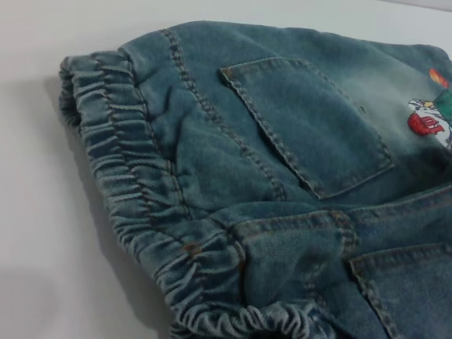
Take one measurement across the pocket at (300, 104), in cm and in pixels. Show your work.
Physical size ≈ 14.5 cm
Edges: (268, 58), (357, 185)
Size in pixels = √((357 − 268)² + (185 − 58)²) = 155 px
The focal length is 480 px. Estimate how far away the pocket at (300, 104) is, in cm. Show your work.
Depth = focal length × physical size ÷ size in pixels = 480 × 14.5 ÷ 155 = 44.9 cm
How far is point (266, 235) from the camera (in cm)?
30.3
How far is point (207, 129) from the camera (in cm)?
36.8
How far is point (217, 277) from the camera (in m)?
0.283
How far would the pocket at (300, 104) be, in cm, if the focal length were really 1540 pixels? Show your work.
Depth = focal length × physical size ÷ size in pixels = 1540 × 14.5 ÷ 155 = 144.1 cm
